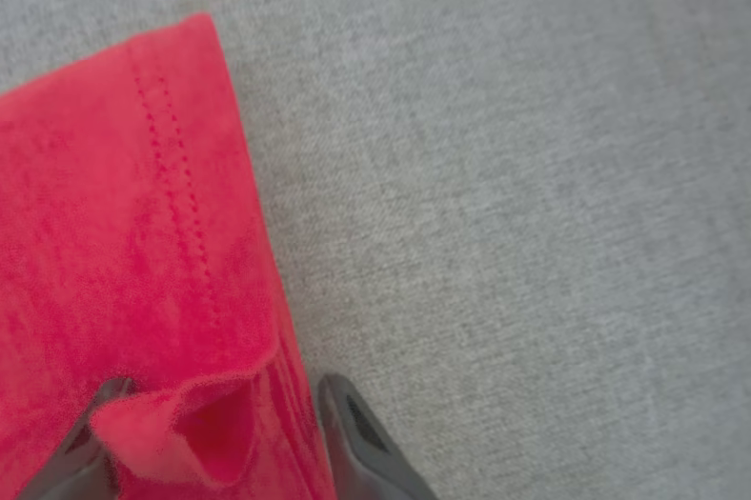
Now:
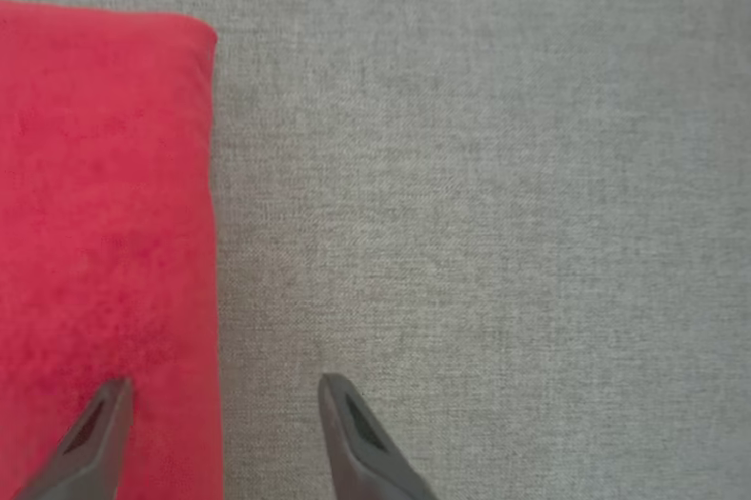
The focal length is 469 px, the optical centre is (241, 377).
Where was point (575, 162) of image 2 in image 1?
[346, 125]
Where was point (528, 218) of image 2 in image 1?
[305, 215]
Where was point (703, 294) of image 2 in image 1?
[579, 237]
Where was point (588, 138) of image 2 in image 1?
[355, 89]
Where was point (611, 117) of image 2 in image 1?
[378, 53]
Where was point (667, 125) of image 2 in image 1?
[459, 36]
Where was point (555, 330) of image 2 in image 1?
[384, 347]
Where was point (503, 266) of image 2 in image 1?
[290, 285]
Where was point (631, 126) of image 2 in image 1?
[409, 54]
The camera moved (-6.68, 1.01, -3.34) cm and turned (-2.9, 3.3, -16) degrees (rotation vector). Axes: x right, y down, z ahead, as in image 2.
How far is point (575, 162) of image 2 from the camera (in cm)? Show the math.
Same point in image 1: (346, 125)
Lens distortion: small
Corrected for the turn = (346, 125) rotated by (2.9, -3.3, 16) degrees = (390, 134)
Parallax in x = 390 - 575 = -185 px
Pixels from centre = 390 - 241 = 149 px
Depth = (focal length * move right - pixels from centre * move ahead) / parallax = (469 * (-6.68) - 149 * (-3.34)) / (-185) = (-3132.92 - (-497.66)) / (-185) = -2635.26 / (-185) = 14.2 cm
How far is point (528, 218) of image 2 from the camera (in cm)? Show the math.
Same point in image 1: (305, 215)
Lens distortion: small
Corrected for the turn = (305, 215) rotated by (2.9, -3.3, 16) degrees = (325, 210)
Parallax in x = 325 - 528 = -203 px
Pixels from centre = 325 - 241 = 84 px
Depth = (focal length * move right - pixels from centre * move ahead) / parallax = (469 * (-6.68) - 84 * (-3.34)) / (-203) = (-3132.92 - (-280.56)) / (-203) = -2852.36 / (-203) = 14.1 cm
